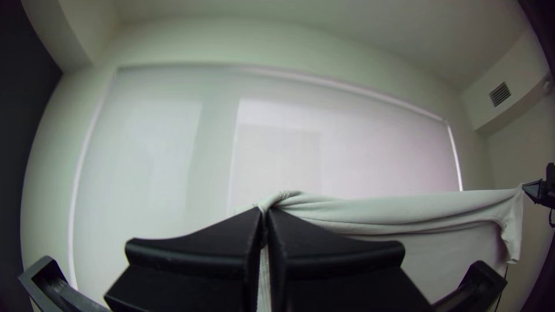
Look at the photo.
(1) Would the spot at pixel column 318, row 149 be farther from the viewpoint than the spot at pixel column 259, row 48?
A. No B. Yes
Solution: A
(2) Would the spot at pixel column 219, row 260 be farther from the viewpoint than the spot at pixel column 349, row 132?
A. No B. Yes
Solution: A
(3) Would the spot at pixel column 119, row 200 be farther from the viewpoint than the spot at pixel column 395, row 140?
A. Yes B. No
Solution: B
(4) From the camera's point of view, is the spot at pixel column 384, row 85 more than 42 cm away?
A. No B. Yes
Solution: B
